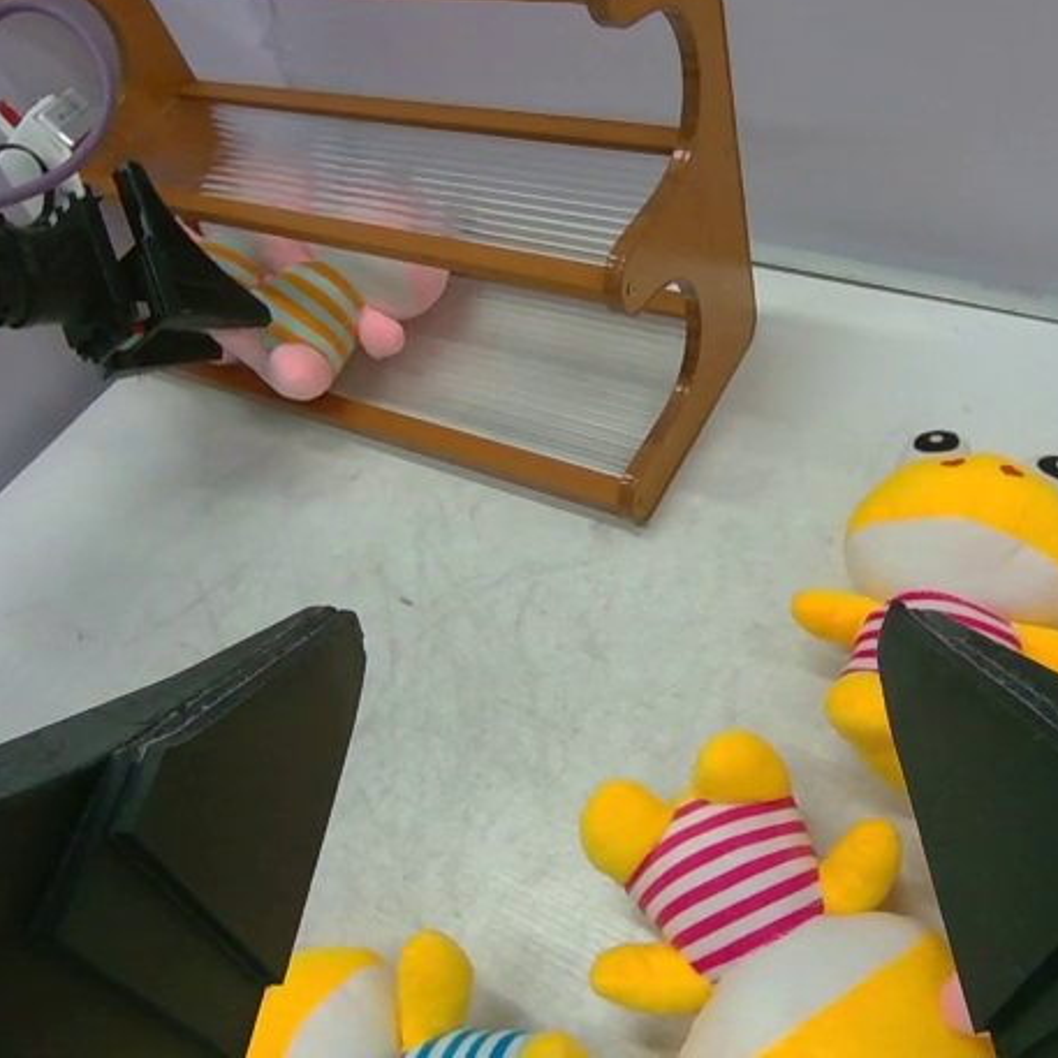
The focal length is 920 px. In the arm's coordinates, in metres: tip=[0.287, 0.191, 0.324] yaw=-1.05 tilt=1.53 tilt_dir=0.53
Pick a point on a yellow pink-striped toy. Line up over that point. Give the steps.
Yellow pink-striped toy: pixel (776, 952)
Where the gripper would land: (759, 950)
Offset right in the picture ≈ 0.006 m
Offset up in the picture ≈ -0.001 m
Picture right, in the arm's axes = (cos(yaw), sin(yaw)) = (cos(-1.05), sin(-1.05)) = (0.498, -0.867)
Picture up, in the arm's axes = (-sin(yaw), cos(yaw)) = (0.867, 0.498)
Move = offset right × picture right + offset up × picture up = 0.006 × (0.498, -0.867) + (-0.001) × (0.867, 0.498) = (0.002, -0.006) m
Goal = tip + move = (0.287, 0.191) + (0.002, -0.006) = (0.289, 0.185) m
Distance to move = √(0.002² + (-0.006)²) = 0.006 m
Lined up to begin with (within 0.02 m)? 0.006 < 0.02, so yes
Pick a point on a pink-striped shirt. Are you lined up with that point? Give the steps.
Pink-striped shirt: pixel (725, 885)
Where the gripper would land: (759, 950)
Offset right in the picture ≈ -0.012 m
Offset up in the picture ≈ 0.024 m
Picture right, in the arm's axes = (cos(yaw), sin(yaw)) = (cos(-1.05), sin(-1.05)) = (0.498, -0.867)
Picture up, in the arm's axes = (-sin(yaw), cos(yaw)) = (0.867, 0.498)
Move = offset right × picture right + offset up × picture up = -0.012 × (0.498, -0.867) + 0.024 × (0.867, 0.498) = (0.015, 0.022) m
Goal = tip + move = (0.287, 0.191) + (0.015, 0.022) = (0.302, 0.213) m
Distance to move = √(0.015² + 0.022²) = 0.027 m
Lined up (within 0.02 m)? 0.027 ≥ 0.02, so no
